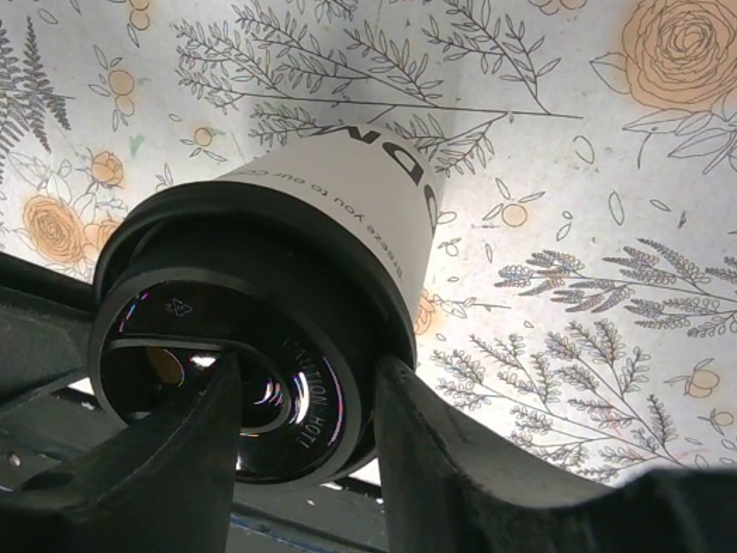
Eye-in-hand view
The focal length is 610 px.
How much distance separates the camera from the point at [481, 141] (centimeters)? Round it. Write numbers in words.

Twenty-three centimetres.

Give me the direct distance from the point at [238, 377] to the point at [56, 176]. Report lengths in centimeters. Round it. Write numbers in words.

Twenty-one centimetres.

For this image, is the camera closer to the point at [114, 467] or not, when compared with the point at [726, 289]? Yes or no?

Yes.

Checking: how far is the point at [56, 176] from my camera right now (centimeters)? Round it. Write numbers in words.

Twenty-nine centimetres.

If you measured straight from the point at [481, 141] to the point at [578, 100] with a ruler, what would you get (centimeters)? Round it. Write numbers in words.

Three centimetres.

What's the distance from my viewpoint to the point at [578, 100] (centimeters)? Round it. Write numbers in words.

Twenty-one centimetres.

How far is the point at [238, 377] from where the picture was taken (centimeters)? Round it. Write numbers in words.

Thirteen centimetres.

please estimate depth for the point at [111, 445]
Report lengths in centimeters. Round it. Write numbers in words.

Nine centimetres.

